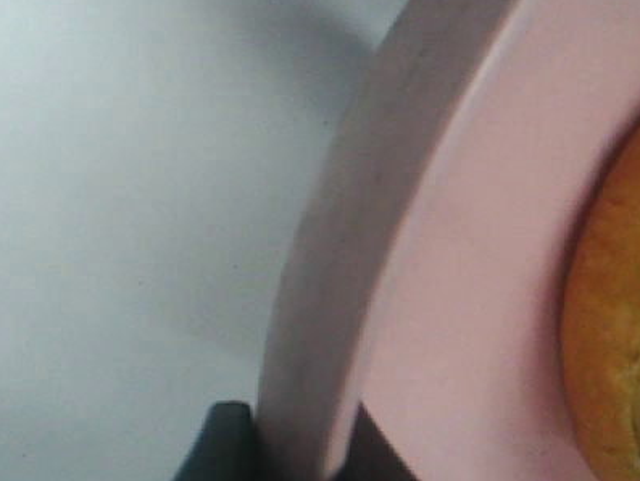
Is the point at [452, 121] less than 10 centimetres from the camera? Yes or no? yes
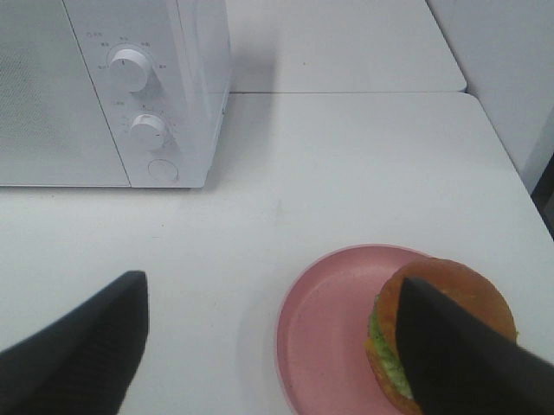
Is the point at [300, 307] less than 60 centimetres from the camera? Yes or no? yes
